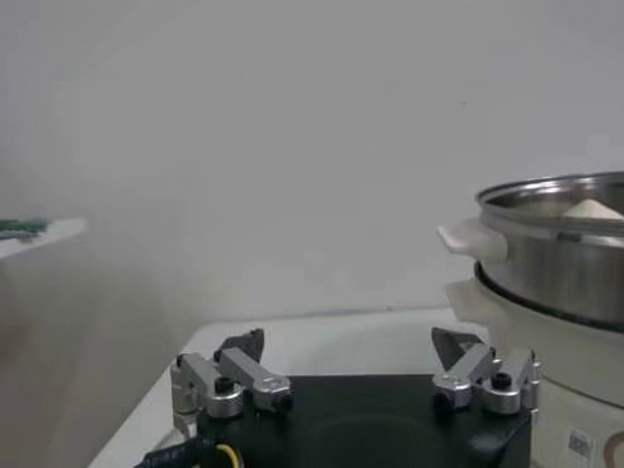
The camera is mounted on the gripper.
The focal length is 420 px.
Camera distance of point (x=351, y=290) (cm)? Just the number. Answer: 72.1
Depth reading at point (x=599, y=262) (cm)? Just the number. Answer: 26.2
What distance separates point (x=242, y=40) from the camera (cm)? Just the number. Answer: 65.1
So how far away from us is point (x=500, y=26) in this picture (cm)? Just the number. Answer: 61.6
